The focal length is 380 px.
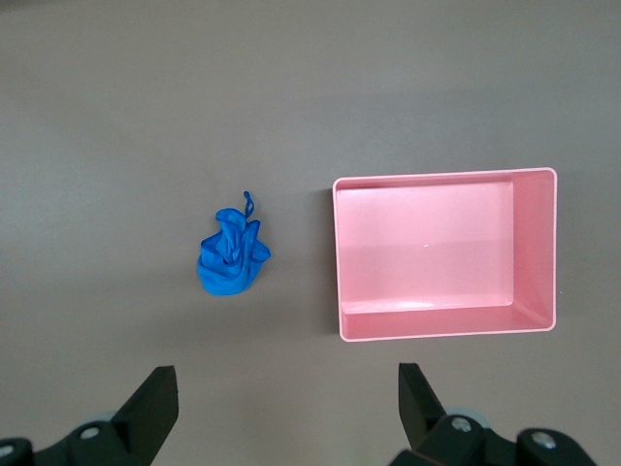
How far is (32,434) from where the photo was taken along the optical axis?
26.60 inches

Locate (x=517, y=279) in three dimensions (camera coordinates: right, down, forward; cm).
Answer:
(34.8, 7.6, 63.5)

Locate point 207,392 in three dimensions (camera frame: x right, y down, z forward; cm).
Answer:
(-18.9, 28.2, 66.6)

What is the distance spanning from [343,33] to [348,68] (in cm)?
5.5

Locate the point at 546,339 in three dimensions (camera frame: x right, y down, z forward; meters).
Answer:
(0.410, 0.184, 0.652)

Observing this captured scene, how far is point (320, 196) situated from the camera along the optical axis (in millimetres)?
630

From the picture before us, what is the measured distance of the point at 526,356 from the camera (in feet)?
2.149

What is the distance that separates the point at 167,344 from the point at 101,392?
15.3 cm

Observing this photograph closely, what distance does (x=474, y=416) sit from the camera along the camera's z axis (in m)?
0.663

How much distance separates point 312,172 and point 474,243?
0.300 meters

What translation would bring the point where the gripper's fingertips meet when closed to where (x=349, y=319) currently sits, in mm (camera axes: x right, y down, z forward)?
(72, 83, 464)

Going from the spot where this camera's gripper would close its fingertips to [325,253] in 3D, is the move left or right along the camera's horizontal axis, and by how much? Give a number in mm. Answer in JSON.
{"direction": "right", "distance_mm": 32}

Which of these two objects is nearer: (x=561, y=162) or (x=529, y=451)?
(x=529, y=451)

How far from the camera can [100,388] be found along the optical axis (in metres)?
0.666

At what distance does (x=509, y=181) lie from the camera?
62.5cm

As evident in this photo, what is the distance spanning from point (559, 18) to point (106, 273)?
861mm

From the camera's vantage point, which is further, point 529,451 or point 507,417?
point 507,417

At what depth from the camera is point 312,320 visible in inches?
25.66

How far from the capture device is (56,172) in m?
0.629

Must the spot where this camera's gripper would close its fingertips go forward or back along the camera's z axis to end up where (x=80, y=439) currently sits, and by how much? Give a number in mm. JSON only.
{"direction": "back", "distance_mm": 63}

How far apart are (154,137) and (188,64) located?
0.131m

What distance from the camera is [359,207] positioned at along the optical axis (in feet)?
2.071

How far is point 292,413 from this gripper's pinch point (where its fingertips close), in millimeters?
568

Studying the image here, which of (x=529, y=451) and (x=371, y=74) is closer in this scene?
(x=529, y=451)

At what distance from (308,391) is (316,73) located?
0.544 meters
